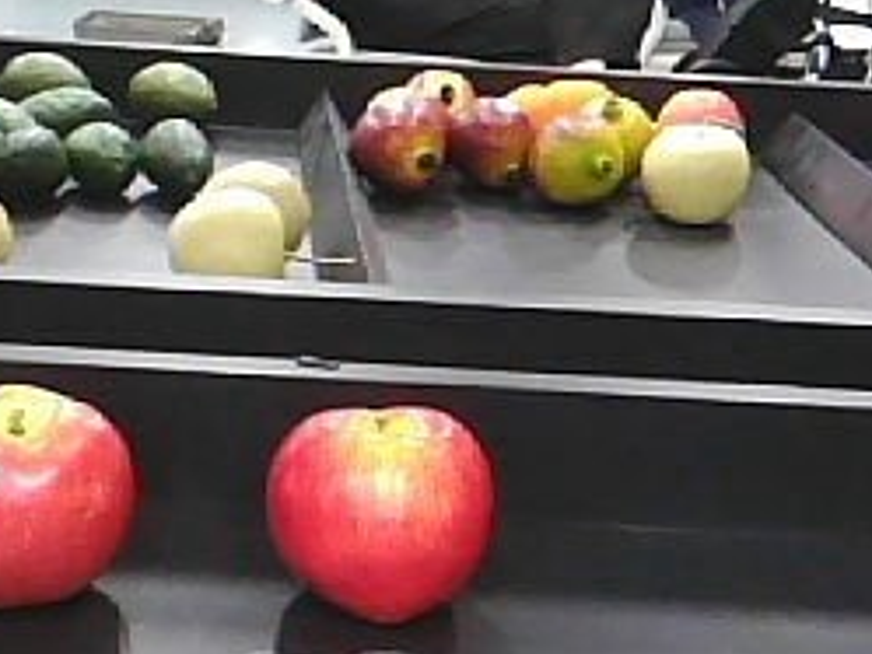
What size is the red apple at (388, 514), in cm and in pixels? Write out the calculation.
Physical size ~ 9.5 cm
Opposite edges: (267, 514), (492, 514)
Size in the image = 492 - 267 = 225 px
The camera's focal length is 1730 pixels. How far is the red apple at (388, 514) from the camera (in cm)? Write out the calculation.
Distance from the camera = focal length * physical size / size in the image = 1730 * 9.5 / 225 = 73.0 cm
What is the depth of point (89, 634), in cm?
72.4
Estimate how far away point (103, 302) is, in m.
0.934
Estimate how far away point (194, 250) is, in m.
1.072
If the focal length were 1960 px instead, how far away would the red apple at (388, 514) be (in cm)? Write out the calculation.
Distance from the camera = focal length * physical size / size in the image = 1960 * 9.5 / 225 = 82.8 cm
